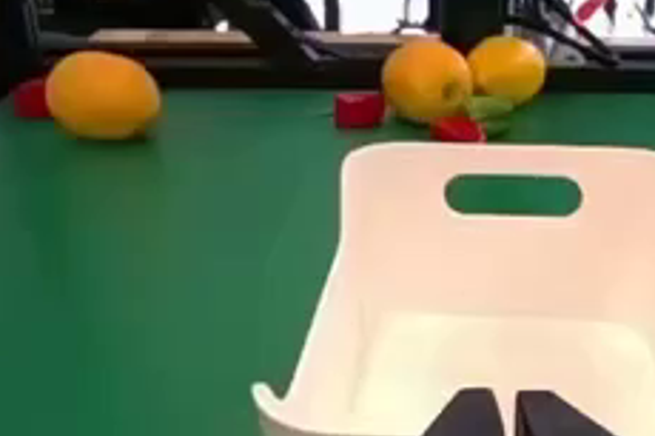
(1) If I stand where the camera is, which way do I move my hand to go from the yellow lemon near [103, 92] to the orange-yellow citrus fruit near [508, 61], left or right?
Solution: right
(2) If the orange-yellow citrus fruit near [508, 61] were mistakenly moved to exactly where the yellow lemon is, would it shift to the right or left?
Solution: left
